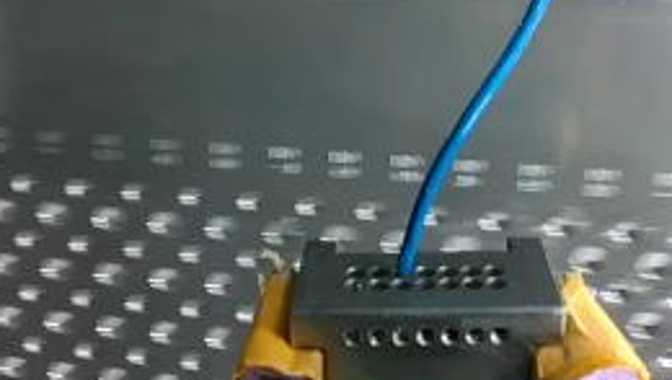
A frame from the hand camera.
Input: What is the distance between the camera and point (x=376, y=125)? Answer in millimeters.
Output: 242 millimeters
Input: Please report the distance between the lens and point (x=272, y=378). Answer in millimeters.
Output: 117 millimeters
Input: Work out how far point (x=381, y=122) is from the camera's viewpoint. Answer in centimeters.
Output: 24.1 centimeters
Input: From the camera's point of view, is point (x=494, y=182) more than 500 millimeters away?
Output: No
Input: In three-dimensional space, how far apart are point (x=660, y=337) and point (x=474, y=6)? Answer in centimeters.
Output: 11.8 centimeters
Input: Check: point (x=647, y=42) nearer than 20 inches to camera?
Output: Yes
